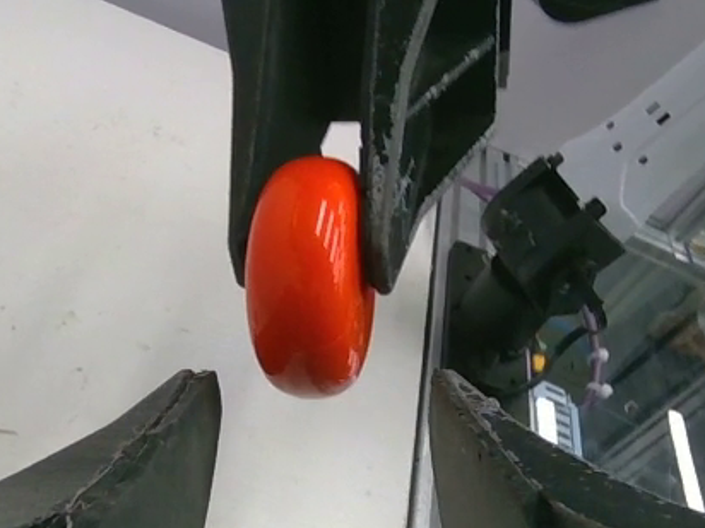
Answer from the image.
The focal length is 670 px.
Operator: From where this photo was taken, how far away is the surface at 471,243, in cm?
Robot: I'd say 63.2 cm.
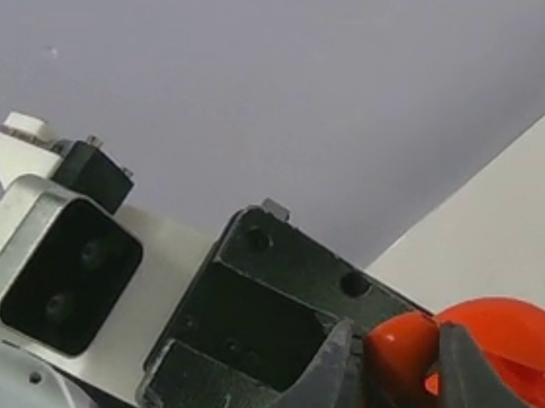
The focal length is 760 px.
Operator: From where this photo was taken, how far away is the surface at 57,118, in cm?
Robot: I'd say 70.4 cm.
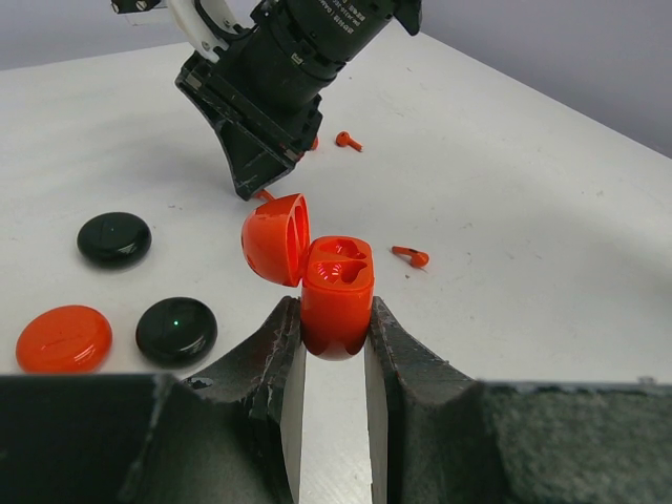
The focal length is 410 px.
Operator: From where this photo was taken, how far away is the surface at 216,431, in cm?
Robot: I'd say 4.8 cm.
